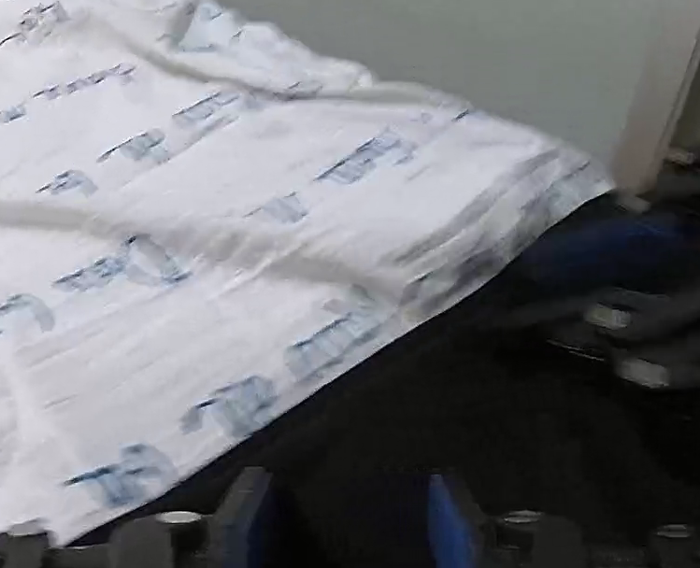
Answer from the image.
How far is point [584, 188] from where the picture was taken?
Roughly 11.2 inches.
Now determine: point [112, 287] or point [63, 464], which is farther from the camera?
Point [112, 287].
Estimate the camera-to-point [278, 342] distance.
Roughly 7.9 inches.
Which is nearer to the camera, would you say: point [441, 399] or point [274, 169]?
Point [441, 399].
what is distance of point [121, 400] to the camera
Roughly 7.1 inches.
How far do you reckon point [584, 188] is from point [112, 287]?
Roughly 7.6 inches.
